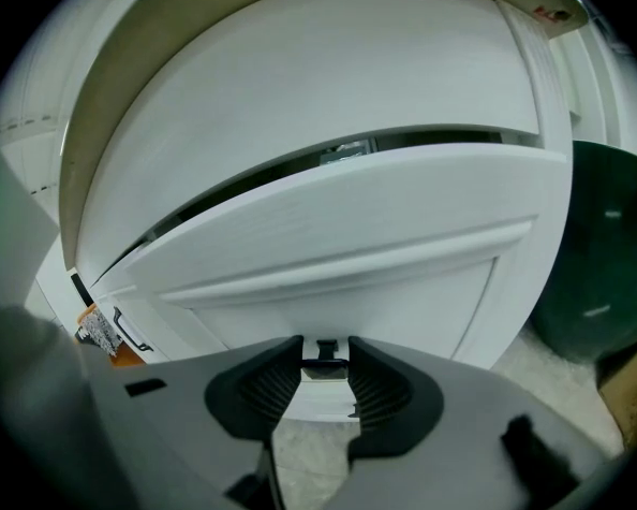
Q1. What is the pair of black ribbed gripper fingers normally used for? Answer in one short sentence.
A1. They are used for grasping and holding objects.

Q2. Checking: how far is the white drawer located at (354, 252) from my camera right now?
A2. 80 millimeters.

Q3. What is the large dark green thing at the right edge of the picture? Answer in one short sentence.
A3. It is a rounded, shiny dark green object that looks like a bin or container.

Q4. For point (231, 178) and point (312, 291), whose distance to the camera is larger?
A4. Point (312, 291).

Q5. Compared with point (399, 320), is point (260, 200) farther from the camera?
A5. No.

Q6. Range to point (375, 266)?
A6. 75 millimeters.

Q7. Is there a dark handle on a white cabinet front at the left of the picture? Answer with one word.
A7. Yes

